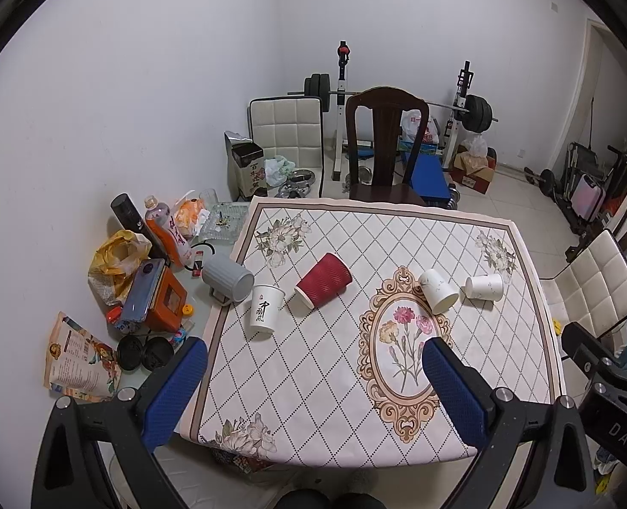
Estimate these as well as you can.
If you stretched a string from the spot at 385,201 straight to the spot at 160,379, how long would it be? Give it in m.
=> Looks like 1.365 m.
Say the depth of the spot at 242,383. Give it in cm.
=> Somewhere near 48.1 cm.
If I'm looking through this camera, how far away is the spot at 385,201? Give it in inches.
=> The camera is 52.3 in from the spot at 385,201.
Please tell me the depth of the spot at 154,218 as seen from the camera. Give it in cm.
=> Close to 53.6 cm.
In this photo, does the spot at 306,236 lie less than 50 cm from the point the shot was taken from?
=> no
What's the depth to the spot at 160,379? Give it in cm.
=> Close to 7.9 cm.
